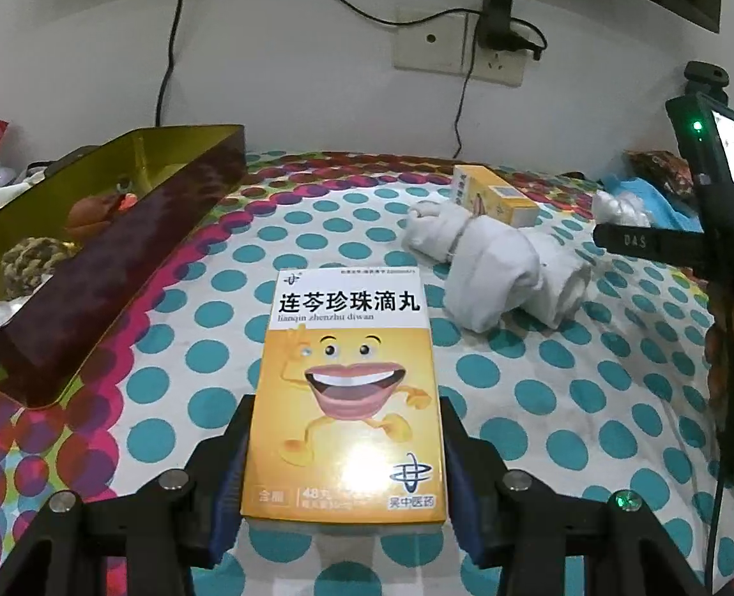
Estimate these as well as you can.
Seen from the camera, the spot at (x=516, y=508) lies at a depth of 2.6 inches.
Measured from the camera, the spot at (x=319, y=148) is 19.0 inches away.
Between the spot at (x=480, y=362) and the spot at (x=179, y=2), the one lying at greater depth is the spot at (x=179, y=2).
